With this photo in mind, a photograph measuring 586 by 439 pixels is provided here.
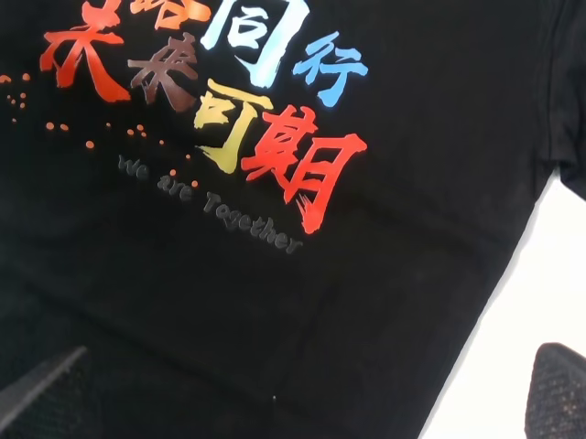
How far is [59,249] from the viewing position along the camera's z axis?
35.9 cm

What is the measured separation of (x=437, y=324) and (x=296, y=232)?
100mm

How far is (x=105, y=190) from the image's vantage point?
0.359 meters

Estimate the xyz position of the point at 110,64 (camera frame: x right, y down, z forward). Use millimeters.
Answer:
(-119, -101, 362)

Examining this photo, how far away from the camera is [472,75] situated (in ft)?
1.119

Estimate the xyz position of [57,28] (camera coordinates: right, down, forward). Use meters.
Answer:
(-0.156, -0.127, 0.370)

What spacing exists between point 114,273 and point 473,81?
0.825ft

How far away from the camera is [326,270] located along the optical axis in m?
0.340

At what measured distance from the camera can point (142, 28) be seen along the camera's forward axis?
362mm

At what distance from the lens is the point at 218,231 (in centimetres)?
34.9

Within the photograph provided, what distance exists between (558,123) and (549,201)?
0.154ft

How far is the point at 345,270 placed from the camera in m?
0.339

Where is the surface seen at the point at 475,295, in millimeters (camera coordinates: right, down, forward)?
(107, 44, 332)

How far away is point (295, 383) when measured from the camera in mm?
336

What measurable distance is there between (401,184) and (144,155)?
0.163 meters

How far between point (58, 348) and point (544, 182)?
1.030ft

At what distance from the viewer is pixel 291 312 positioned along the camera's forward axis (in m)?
0.340

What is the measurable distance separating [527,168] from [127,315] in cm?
25.9
